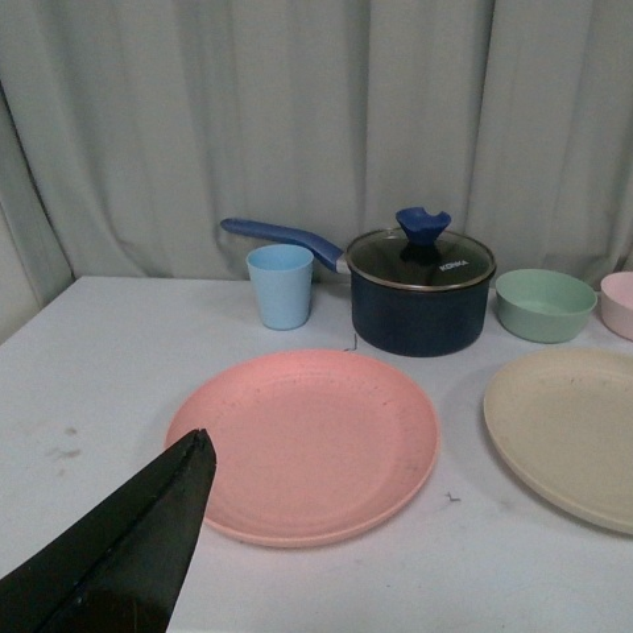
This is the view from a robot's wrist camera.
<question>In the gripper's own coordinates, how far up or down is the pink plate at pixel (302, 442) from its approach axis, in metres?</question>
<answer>Shift 0.249m down.</answer>
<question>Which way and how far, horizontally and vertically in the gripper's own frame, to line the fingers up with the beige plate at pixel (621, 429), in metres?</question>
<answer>Shift 0.221m to the right and 0.251m down.</answer>
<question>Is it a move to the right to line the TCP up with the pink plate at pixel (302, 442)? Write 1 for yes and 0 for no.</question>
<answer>0</answer>
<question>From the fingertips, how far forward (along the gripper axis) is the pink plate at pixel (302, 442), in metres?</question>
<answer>Estimated 0.269m.</answer>
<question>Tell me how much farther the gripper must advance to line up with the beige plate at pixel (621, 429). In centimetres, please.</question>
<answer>28.6cm.</answer>
